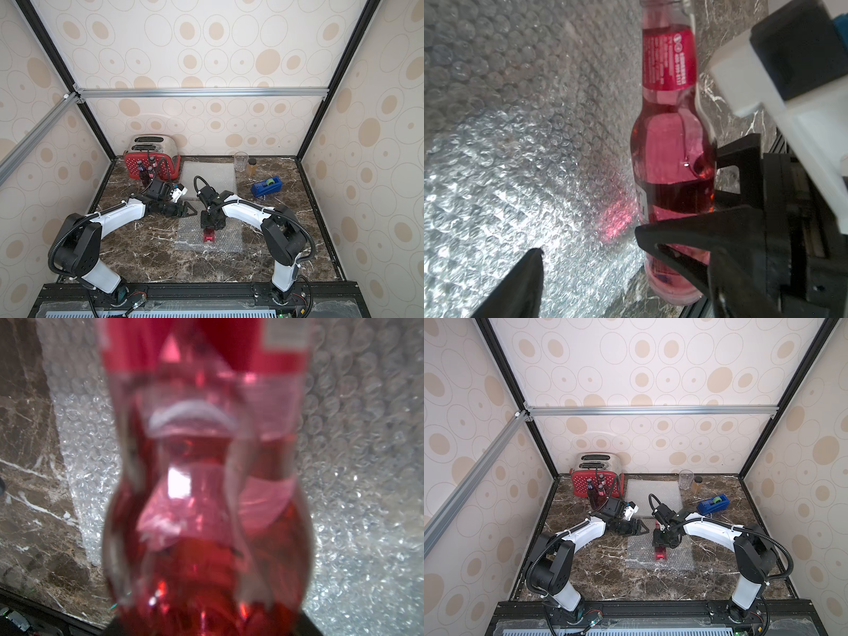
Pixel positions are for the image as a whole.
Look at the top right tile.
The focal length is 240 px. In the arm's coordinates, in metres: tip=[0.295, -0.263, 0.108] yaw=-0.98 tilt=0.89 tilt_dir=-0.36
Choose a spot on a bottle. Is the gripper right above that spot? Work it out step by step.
Bottle: pixel (672, 140)
Where the gripper would land: (523, 205)
Error right in the picture ≈ 0.041 m
Error up in the picture ≈ 0.042 m
Picture right, in the arm's axes = (cos(yaw), sin(yaw)) = (cos(-0.98), sin(-0.98)) = (0.557, -0.830)
Picture up, in the arm's axes = (-sin(yaw), cos(yaw)) = (0.830, 0.557)
Move = error right · picture right + error up · picture up = 0.041 · (0.557, -0.830) + 0.042 · (0.830, 0.557) = (0.058, -0.011) m
Target = tip + move = (0.295, -0.263) + (0.058, -0.011) = (0.353, -0.274) m
Distance to move = √(0.058² + (-0.011)²) = 0.059 m
Lined up (within 0.02 m)? 0.059 ≥ 0.02, so no
